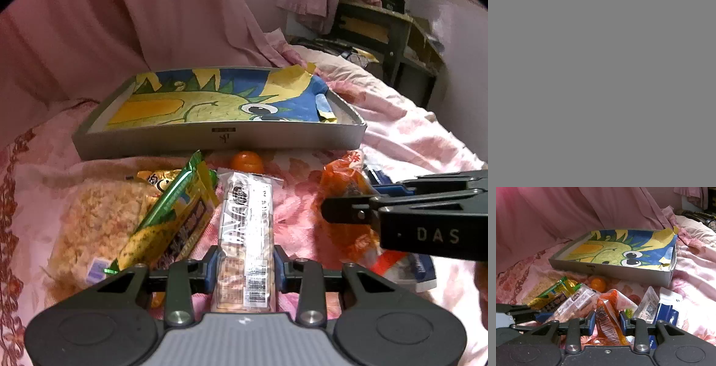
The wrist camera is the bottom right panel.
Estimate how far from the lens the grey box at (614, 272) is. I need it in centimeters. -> 24.3 cm.
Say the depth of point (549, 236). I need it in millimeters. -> Roughly 600 mm from the viewpoint.
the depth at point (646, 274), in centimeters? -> Estimated at 20.4 cm.
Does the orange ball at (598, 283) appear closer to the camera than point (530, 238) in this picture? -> Yes.
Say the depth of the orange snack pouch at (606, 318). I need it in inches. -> Roughly 4.9 in from the viewpoint.
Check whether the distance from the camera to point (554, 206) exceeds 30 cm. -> Yes.
